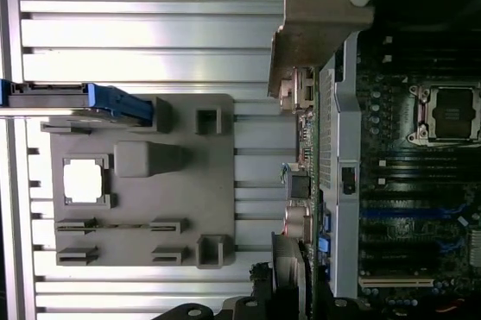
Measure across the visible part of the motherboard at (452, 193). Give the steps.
True size ≈ 30.8 cm
Endpoints: (452, 33), (452, 294)
Size in pixels = 294 - 33 = 261 px
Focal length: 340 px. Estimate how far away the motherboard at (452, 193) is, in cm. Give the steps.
Depth = focal length · true size / size in pixels = 340 · 30.8 / 261 = 40.1 cm
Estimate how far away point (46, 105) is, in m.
0.255
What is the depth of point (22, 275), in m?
0.423
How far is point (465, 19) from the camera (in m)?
0.353
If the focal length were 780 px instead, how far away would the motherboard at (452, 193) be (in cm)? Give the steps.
Depth = focal length · true size / size in pixels = 780 · 30.8 / 261 = 92.0 cm
